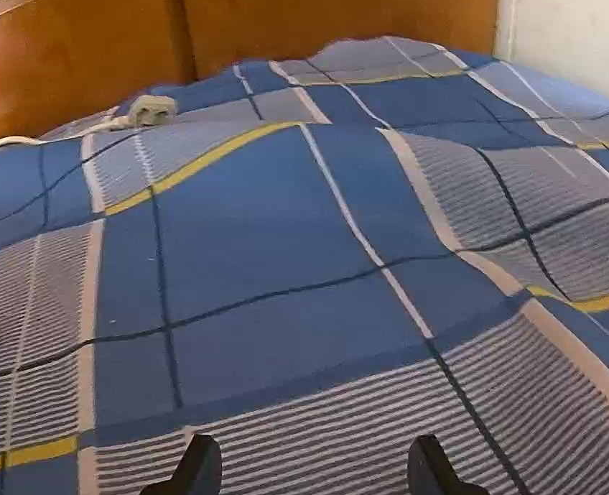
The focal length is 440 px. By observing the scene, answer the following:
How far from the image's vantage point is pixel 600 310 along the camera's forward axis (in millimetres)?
162

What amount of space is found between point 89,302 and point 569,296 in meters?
0.22

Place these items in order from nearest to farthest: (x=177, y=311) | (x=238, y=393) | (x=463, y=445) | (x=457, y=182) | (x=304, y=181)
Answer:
(x=463, y=445) < (x=238, y=393) < (x=177, y=311) < (x=457, y=182) < (x=304, y=181)

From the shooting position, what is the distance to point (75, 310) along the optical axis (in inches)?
7.36

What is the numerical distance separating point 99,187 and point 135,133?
0.04m

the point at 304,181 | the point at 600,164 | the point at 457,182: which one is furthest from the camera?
the point at 600,164

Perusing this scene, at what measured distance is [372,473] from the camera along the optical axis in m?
0.12

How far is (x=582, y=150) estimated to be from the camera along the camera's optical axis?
0.28 metres

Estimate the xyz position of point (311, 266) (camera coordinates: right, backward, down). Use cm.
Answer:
(0.3, -19.6, 0.8)

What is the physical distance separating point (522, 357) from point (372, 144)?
13.1 cm

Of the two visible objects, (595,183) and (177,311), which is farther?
(595,183)

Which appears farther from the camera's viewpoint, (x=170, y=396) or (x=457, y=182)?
(x=457, y=182)

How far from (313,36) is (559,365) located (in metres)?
0.43

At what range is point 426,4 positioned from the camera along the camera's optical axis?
0.46 m

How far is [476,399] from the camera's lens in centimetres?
13.4

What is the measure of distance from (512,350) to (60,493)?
16.7 centimetres

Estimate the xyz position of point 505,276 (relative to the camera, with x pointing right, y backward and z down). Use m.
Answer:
(0.082, -0.169, 0.010)

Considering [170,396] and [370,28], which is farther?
[370,28]

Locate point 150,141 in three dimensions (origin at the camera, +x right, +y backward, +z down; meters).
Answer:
(-0.094, -0.259, -0.069)

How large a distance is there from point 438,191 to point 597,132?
219mm

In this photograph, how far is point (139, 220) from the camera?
0.783 ft

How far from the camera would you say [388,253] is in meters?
0.20

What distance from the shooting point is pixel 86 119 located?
39.0 cm
